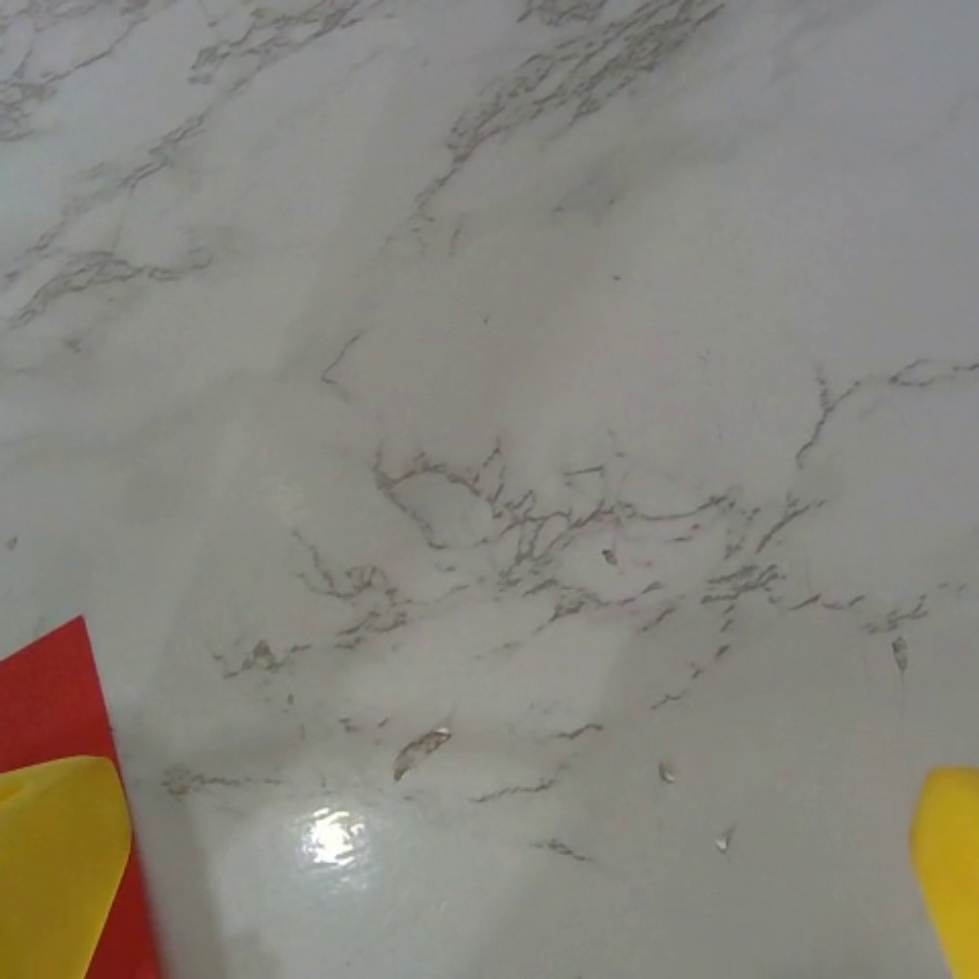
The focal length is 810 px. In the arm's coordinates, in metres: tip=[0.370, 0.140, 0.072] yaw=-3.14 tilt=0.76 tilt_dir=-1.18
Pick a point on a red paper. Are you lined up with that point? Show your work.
Red paper: pixel (29, 712)
Going straight down, the gripper lands at: (629, 771)
Error right in the image ≈ -0.147 m
Error up in the image ≈ 0.009 m
Image right, in the arm's axes = (cos(yaw), sin(yaw)) = (cos(-3.14), sin(-3.14)) = (-1.000, -0.002)
Image up, in the arm's axes = (-sin(yaw), cos(yaw)) = (0.002, -1.000)
Move = error right * image right + error up * image up = -0.147 * (-1.000, -0.002) + 0.009 * (0.002, -1.000) = (0.147, -0.009) m
Goal = tip + move = (0.370, 0.140) + (0.147, -0.009) = (0.517, 0.131) m
Distance to move = sqrt(0.147^2 + (-0.009)^2) = 0.147 m
Lined up (within 0.02 m)? 0.147 >= 0.02, so no
